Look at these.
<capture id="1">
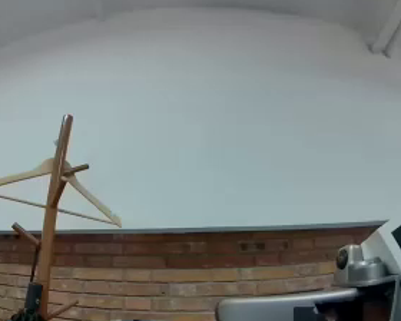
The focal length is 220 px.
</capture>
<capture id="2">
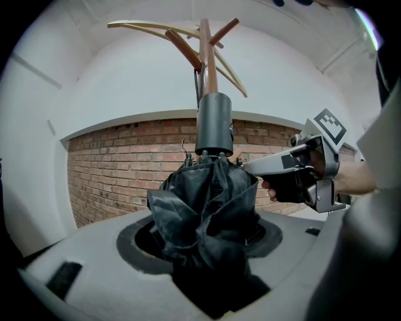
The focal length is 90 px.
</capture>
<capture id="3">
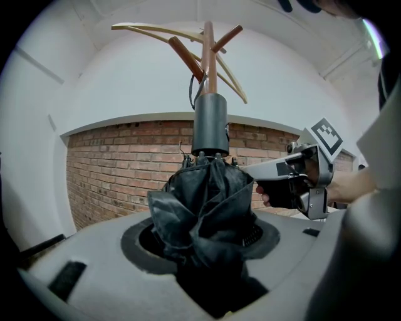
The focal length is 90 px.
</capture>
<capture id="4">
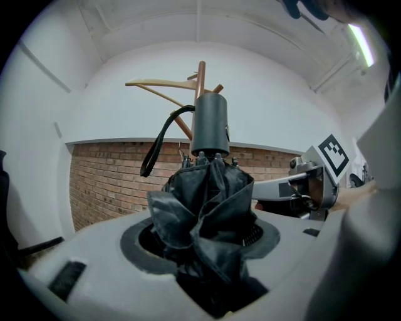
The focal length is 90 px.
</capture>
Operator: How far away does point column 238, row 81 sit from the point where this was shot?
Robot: Approximately 687 millimeters.
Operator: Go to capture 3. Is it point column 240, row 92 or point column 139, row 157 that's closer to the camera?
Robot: Point column 240, row 92.
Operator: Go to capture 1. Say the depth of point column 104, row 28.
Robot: Approximately 1446 millimeters.
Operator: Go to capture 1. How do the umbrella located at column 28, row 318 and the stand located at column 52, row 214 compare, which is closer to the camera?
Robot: The umbrella.
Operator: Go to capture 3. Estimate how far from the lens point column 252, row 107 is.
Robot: Approximately 452 millimeters.
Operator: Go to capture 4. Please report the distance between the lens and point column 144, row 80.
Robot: Approximately 200 millimeters.
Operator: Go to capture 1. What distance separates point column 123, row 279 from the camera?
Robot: Approximately 741 millimeters.
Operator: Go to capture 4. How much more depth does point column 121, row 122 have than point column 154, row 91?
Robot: Approximately 356 millimeters.
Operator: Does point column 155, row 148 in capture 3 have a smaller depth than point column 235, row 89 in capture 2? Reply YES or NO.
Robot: NO.
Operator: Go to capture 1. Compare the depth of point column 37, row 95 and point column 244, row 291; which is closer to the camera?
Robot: Point column 244, row 291.
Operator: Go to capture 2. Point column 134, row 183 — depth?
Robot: Approximately 548 millimeters.
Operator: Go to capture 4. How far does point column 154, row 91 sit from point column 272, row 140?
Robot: Approximately 781 millimeters.
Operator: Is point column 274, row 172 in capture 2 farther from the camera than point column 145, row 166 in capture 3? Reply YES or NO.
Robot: NO.
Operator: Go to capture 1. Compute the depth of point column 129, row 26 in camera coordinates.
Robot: Approximately 1443 millimeters.
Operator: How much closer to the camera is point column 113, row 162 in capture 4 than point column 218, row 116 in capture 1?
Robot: 370 millimeters.
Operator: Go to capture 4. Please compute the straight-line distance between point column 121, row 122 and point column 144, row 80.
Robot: Approximately 592 millimeters.
